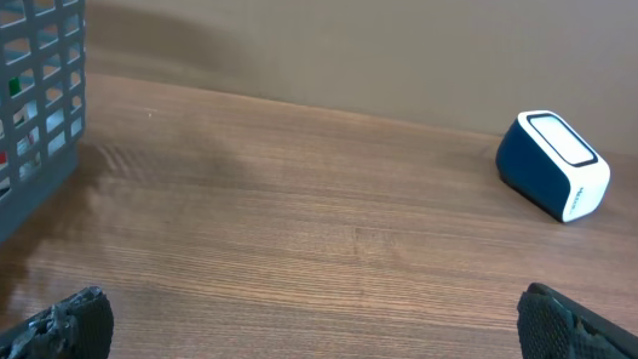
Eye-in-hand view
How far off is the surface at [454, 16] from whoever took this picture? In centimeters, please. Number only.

54.2

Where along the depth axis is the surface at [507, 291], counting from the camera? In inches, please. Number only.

13.7

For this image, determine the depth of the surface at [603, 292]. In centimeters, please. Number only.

37.0

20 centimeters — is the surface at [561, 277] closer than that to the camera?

Nope.

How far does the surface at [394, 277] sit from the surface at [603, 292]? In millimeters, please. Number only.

207

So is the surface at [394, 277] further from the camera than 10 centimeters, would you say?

Yep.

